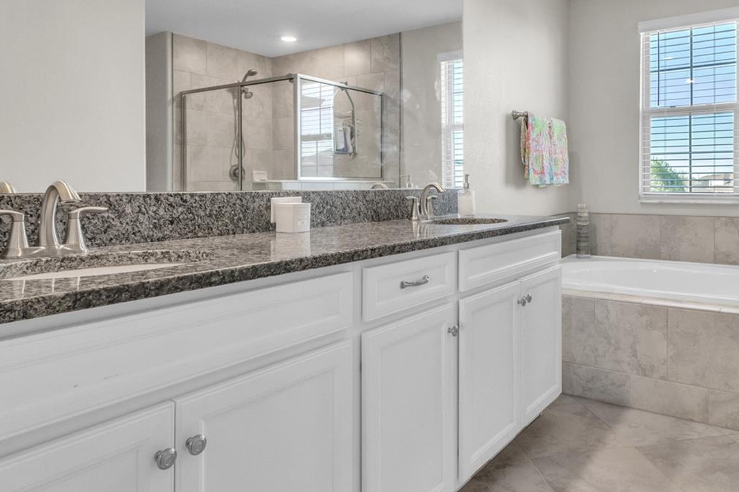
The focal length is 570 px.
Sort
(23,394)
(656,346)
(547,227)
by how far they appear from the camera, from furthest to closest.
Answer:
(656,346)
(547,227)
(23,394)

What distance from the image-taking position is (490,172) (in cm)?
311

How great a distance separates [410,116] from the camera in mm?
2532

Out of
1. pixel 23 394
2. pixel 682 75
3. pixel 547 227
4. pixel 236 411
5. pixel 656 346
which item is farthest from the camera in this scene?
pixel 682 75

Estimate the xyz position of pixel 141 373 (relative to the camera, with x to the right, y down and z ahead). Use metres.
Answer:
(-0.35, 0.19, 0.97)

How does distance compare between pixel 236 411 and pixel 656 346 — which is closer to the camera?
pixel 236 411

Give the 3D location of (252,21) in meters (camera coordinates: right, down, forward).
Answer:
(-0.37, -0.73, 1.85)

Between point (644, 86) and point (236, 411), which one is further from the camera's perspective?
point (644, 86)

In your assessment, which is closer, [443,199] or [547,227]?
[547,227]

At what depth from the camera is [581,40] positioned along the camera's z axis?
394 centimetres

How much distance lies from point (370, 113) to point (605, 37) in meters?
2.47

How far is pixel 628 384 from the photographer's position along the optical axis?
108 inches

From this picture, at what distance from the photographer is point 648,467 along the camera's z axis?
7.12ft

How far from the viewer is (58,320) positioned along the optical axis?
2.90ft

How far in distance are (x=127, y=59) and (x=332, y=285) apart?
82 cm

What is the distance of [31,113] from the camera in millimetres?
1379

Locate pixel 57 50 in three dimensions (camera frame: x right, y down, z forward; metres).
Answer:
(-0.71, -0.46, 1.40)

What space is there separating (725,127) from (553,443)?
8.02 ft

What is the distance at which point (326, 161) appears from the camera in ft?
6.98

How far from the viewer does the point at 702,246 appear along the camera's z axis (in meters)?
3.54

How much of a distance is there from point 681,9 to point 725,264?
1.73 meters

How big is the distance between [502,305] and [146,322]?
4.18ft

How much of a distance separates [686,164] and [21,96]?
3.67m
